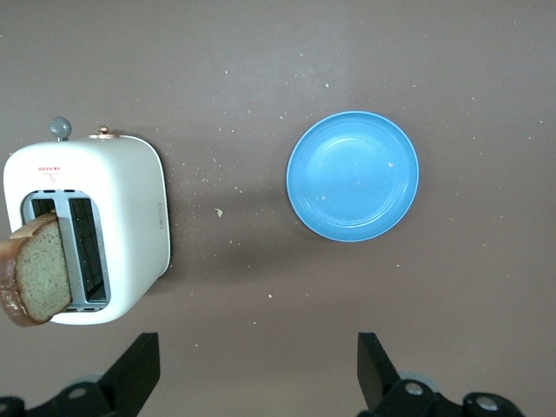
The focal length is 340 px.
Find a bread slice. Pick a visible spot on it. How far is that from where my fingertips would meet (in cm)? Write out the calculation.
Where the fingertips would meet: pixel (259, 339), depth ~ 16.4 cm
Bread slice: pixel (36, 291), depth ~ 34.5 cm
Ahead = object depth - fingertip depth = 34.5 - 16.4 = 18.1 cm
Right of the fingertips ~ -24.3 cm
Down from the fingertips ~ 2.0 cm
Straight-line distance = sqrt(ahead**2 + right**2 + down**2) = sqrt(18.1**2 + (-24.3)**2 + 2.0**2) = 30.4 cm
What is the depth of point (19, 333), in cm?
59.1
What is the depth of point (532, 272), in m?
0.57
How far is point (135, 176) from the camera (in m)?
0.42
